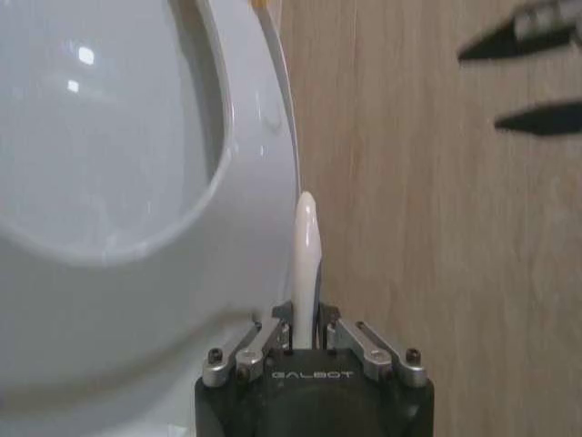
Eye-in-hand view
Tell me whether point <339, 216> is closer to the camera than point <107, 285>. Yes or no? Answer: no
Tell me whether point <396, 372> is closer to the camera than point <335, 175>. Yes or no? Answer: yes
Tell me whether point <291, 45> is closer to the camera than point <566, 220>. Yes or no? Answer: no
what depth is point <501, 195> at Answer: 45.9 cm
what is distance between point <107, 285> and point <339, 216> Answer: 51.8 cm
